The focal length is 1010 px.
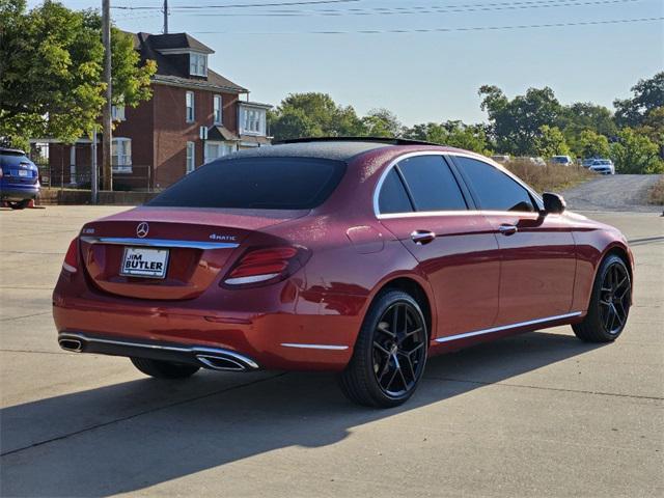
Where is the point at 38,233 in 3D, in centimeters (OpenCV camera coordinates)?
(-546, -28, 1889)

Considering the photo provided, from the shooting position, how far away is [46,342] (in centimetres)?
823

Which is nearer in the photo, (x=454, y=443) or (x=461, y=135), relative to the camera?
(x=454, y=443)

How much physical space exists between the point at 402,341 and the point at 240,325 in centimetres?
122

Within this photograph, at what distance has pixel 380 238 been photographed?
5992mm

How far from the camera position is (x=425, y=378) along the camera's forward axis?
6.96 m

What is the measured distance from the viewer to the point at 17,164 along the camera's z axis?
25.4 meters

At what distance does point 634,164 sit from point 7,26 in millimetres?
54707

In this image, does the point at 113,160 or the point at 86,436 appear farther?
the point at 113,160

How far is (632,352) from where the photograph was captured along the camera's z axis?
26.4 feet

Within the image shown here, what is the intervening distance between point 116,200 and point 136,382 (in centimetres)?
3302

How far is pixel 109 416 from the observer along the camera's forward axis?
5.84 m

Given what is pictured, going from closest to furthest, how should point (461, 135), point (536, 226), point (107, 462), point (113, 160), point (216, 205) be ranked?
1. point (107, 462)
2. point (216, 205)
3. point (536, 226)
4. point (113, 160)
5. point (461, 135)

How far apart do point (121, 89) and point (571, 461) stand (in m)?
43.1

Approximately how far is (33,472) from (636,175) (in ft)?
210

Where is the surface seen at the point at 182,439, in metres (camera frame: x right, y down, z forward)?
(-0.79, 1.00, 5.32)

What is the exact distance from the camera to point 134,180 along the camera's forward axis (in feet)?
185

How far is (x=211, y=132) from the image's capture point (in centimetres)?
6297

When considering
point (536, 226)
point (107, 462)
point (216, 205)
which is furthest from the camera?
point (536, 226)

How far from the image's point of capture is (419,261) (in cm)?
622

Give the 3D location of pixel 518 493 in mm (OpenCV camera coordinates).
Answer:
(819, 1075, 4461)

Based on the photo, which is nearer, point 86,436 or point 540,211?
point 86,436

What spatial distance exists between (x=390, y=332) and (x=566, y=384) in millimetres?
1483
